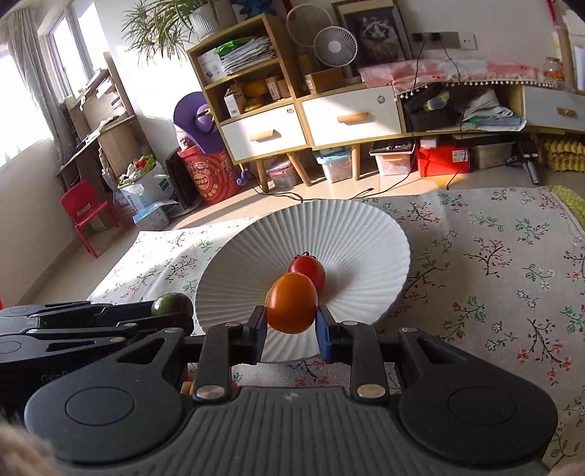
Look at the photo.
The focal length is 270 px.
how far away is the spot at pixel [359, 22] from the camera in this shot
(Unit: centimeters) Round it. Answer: 79 centimeters
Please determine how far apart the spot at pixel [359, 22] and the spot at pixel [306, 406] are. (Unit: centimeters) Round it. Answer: 124 centimeters
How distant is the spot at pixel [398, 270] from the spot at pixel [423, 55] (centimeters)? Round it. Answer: 109 centimeters
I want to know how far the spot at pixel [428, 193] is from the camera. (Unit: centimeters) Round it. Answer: 30 centimeters
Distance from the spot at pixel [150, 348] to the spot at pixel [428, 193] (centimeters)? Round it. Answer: 33 centimeters
